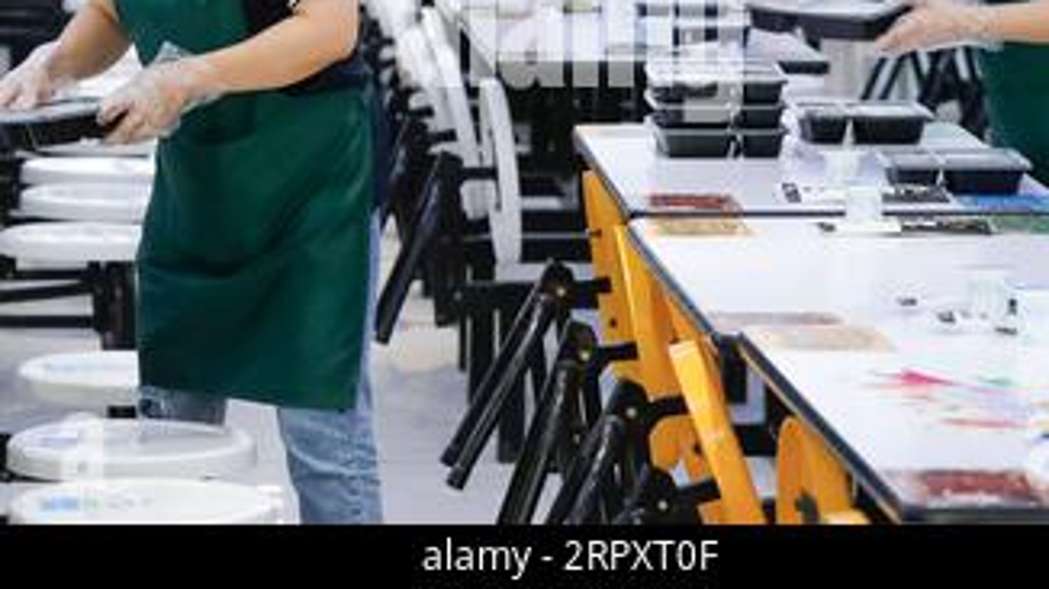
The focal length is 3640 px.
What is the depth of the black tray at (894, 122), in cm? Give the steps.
Edges: (848, 120), (931, 120)
Actual size ≈ 12.8 cm
Size in the image = 931 - 848 = 83 px
Distance from the camera = focal length · actual size / size in the image = 3640 · 12.8 / 83 = 561.3 cm
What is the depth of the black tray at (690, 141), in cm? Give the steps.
Edges: (655, 143), (736, 143)
Actual size ≈ 12.5 cm
Size in the image = 736 - 655 = 81 px
Distance from the camera = focal length · actual size / size in the image = 3640 · 12.5 / 81 = 561.7 cm
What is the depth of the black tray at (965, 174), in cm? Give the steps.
Edges: (885, 171), (1029, 171)
Actual size ≈ 20.7 cm
Size in the image = 1029 - 885 = 144 px
Distance from the camera = focal length · actual size / size in the image = 3640 · 20.7 / 144 = 523.2 cm
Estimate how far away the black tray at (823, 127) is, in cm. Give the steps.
Edges: (797, 124), (848, 124)
Actual size ≈ 8.1 cm
Size in the image = 848 - 797 = 51 px
Distance from the camera = focal length · actual size / size in the image = 3640 · 8.1 / 51 = 578.1 cm
